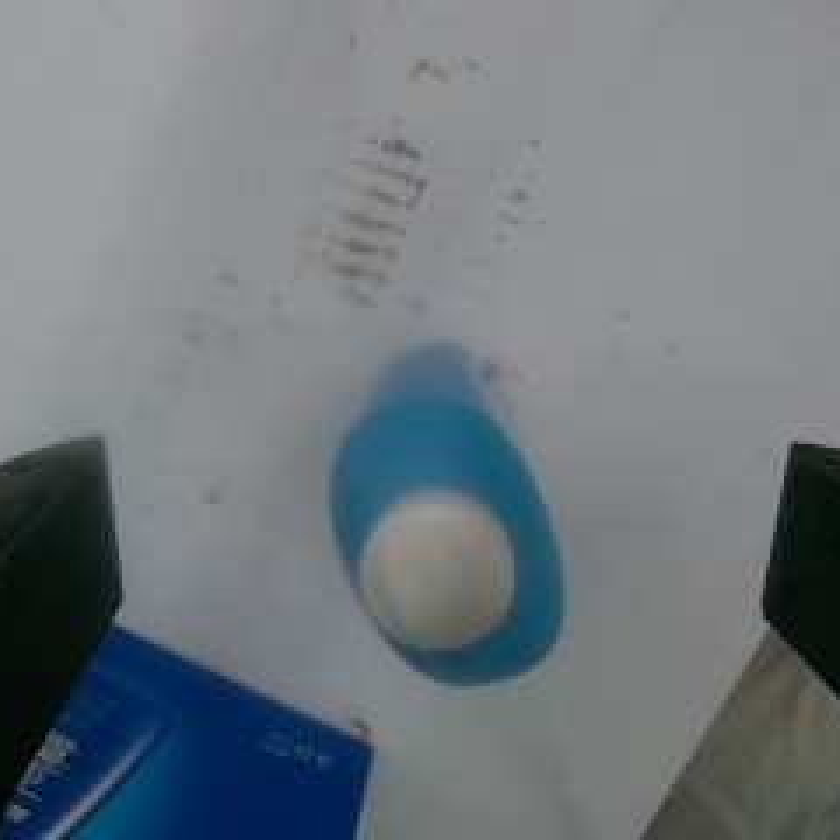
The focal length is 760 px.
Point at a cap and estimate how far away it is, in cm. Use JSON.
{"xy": [435, 568], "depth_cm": 15.3}
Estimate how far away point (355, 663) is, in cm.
36.9
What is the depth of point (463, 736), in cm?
36.9
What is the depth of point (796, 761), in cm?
46.7
